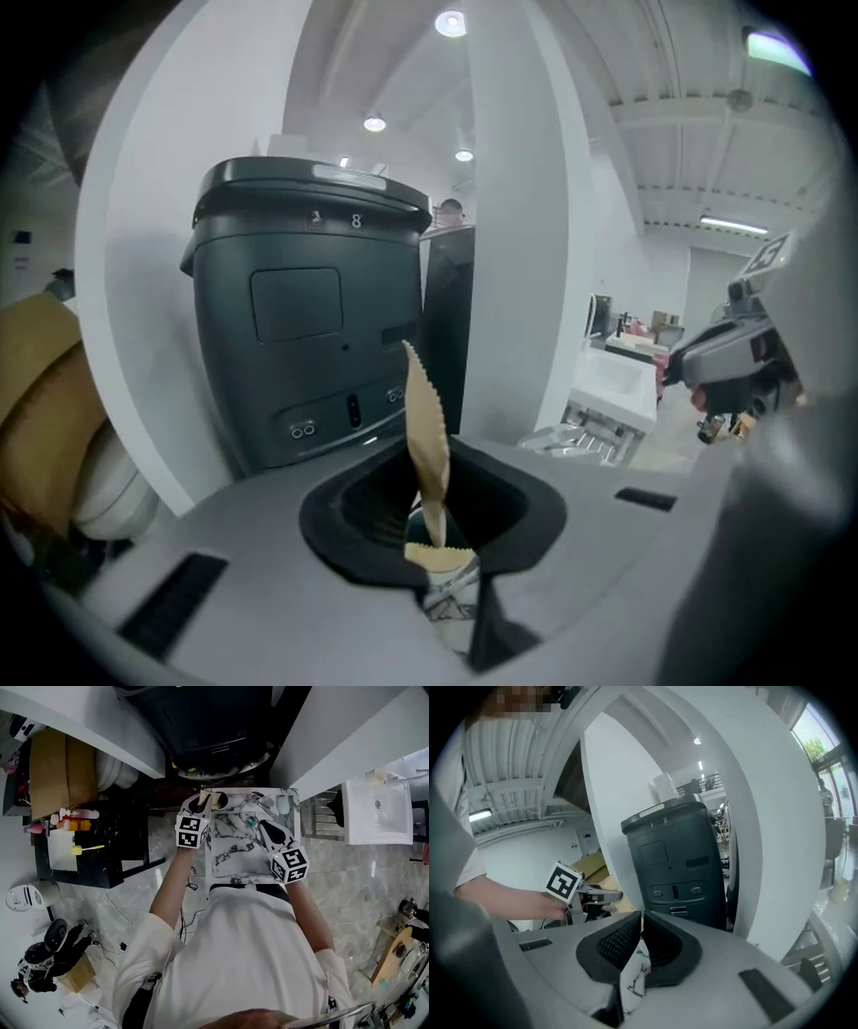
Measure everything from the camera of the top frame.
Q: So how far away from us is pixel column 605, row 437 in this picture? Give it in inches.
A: 42.4
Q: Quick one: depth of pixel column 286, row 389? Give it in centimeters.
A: 33.3
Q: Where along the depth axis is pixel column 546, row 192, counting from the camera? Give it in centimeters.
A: 30.9
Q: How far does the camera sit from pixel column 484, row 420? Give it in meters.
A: 0.554
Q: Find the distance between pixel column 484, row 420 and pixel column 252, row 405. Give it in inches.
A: 22.4
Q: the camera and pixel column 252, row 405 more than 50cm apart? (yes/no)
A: no
